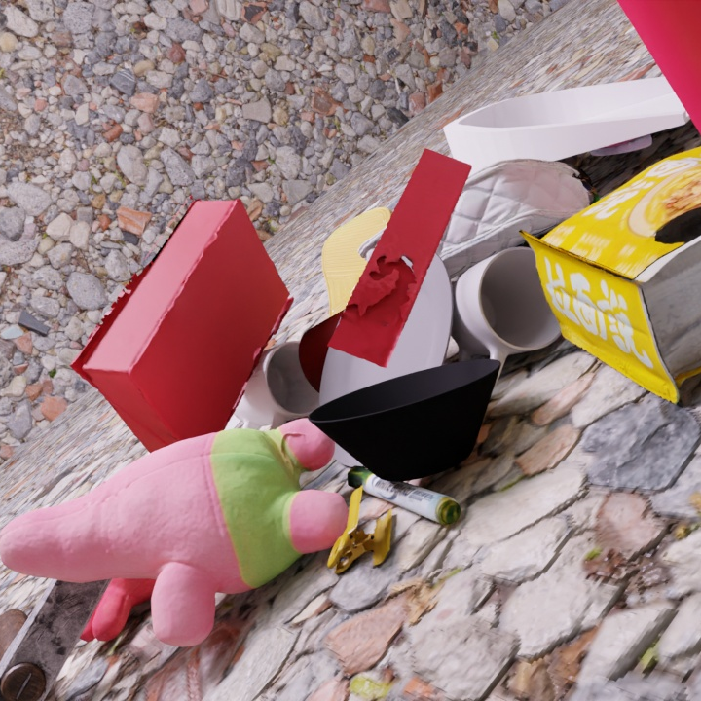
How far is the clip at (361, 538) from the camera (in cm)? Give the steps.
Edge pixels: (363, 489), (333, 571)
Real size ~ 5.2 cm
Size in pixels = sqrt((363 - 333)**2 + (571 - 489)**2) = 87 px
Focal length ~ 890 px
Distance = focal length * real size / size in pixels = 890 * 5.2 / 87 = 53.2 cm
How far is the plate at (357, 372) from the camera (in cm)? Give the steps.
Edge pixels: (441, 259), (319, 405)
Real size ~ 14.7 cm
Size in pixels = sqrt((441 - 319)**2 + (405 - 259)**2) = 190 px
Distance = focal length * real size / size in pixels = 890 * 14.7 / 190 = 68.9 cm
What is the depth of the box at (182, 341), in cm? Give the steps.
Edge pixels: (263, 244), (120, 418)
Real size ~ 22.2 cm
Size in pixels = sqrt((263 - 120)**2 + (418 - 244)**2) = 225 px
Distance = focal length * real size / size in pixels = 890 * 22.2 / 225 = 87.8 cm
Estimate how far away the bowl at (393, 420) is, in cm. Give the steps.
Edge pixels: (308, 420), (500, 365)
Real size ~ 12.4 cm
Size in pixels = sqrt((500 - 308)**2 + (420 - 365)**2) = 200 px
Distance = focal length * real size / size in pixels = 890 * 12.4 / 200 = 55.2 cm
